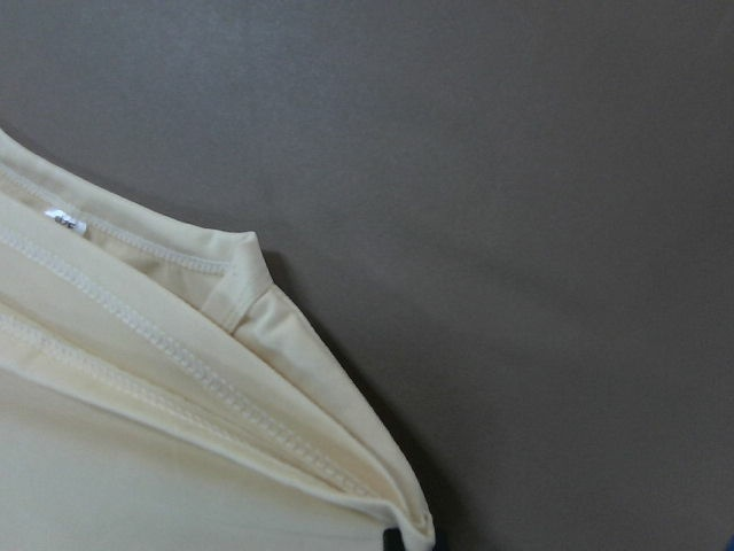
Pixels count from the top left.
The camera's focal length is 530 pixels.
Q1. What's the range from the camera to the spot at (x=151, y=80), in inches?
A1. About 8.4 in from the camera.

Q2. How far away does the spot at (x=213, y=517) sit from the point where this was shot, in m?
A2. Looks like 0.186 m.

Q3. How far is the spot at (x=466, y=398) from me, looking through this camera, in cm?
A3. Estimated at 18.2 cm.

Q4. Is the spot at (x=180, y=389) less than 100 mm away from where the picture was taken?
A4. no

